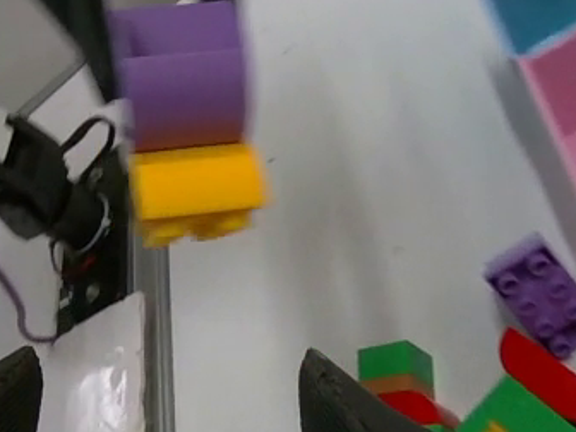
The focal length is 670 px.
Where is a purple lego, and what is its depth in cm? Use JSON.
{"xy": [558, 312], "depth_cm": 32.7}
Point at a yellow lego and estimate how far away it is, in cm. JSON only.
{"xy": [203, 192], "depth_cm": 16.6}
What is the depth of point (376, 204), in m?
0.463
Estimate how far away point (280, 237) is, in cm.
51.7
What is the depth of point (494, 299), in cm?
37.9
